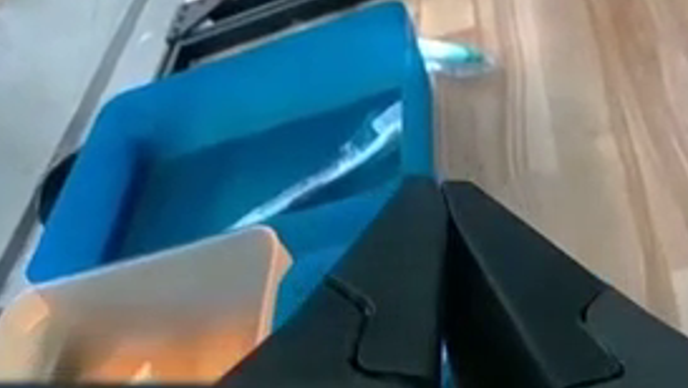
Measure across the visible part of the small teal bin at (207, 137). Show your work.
Real size ≈ 27.0 cm
Edge pixels: (28, 265), (432, 123)
Apparent size = √((432 − 28)² + (265 − 123)²) = 428 px
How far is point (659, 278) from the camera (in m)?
0.393
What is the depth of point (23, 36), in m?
3.526
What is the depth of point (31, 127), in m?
2.845
